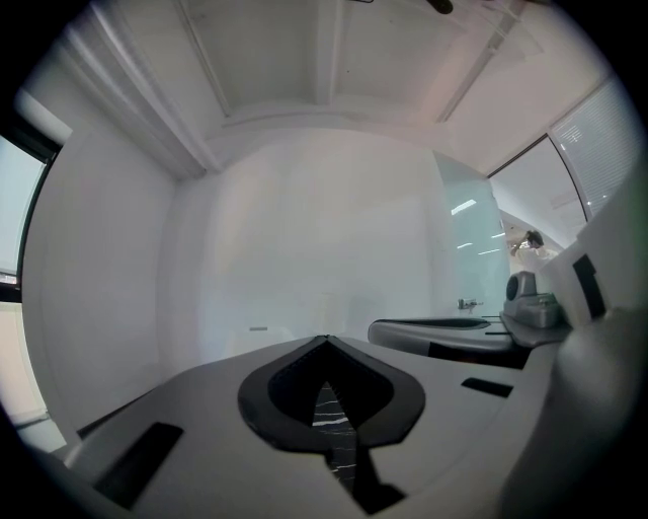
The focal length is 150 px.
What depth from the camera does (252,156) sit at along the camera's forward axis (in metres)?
1.086

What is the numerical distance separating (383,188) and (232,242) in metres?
1.177

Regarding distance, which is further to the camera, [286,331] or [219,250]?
[219,250]

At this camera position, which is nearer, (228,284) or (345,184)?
(228,284)

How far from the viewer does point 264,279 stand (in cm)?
94.0

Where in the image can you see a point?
(326, 342)

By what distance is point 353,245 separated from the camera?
0.990 m

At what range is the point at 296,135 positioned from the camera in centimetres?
113.3

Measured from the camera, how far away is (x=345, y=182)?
106.0 cm

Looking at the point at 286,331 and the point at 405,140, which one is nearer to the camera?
the point at 286,331

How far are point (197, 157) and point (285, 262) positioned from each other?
1.128m

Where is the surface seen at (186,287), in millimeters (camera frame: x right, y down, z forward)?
(-1028, 202, 911)

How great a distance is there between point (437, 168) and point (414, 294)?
1161 millimetres

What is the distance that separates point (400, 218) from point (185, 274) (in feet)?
5.455

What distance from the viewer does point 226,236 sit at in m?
0.976

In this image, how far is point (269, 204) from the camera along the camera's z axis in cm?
101.9

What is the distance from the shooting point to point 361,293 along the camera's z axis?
3.107 ft

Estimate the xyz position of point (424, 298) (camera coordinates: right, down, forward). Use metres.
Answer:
(0.714, 0.271, 0.957)
